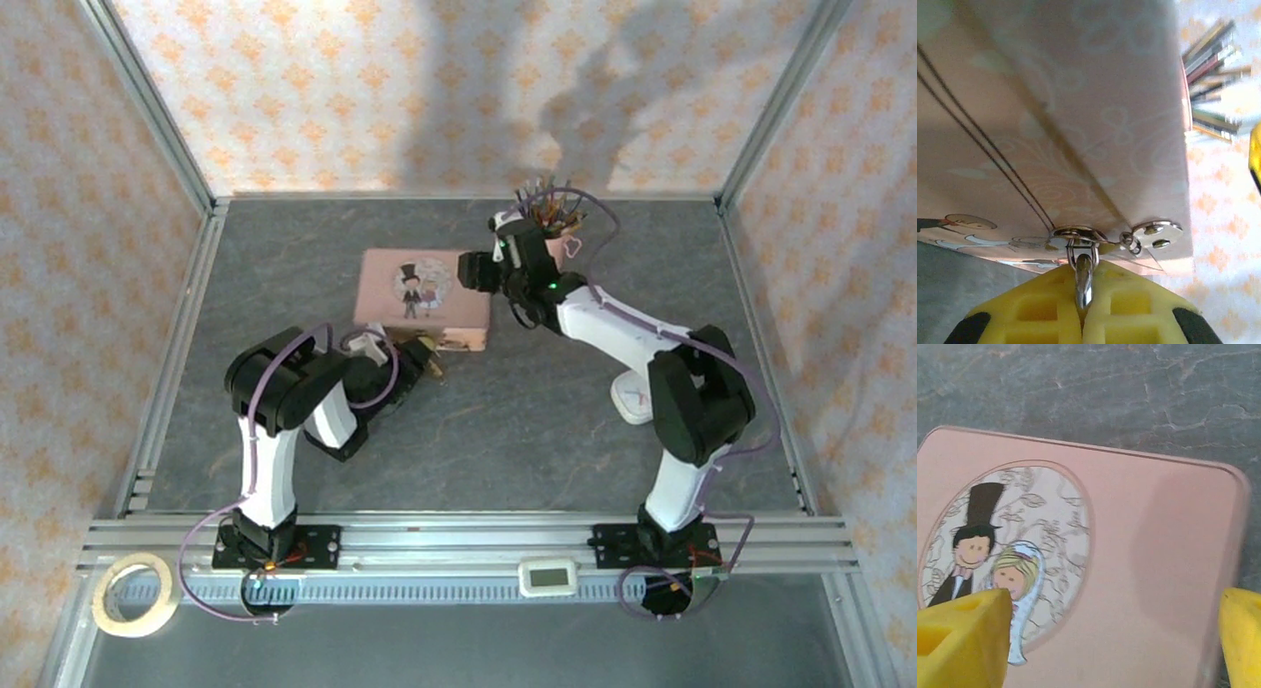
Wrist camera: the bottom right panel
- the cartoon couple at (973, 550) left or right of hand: left
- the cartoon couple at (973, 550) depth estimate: 8.2 inches
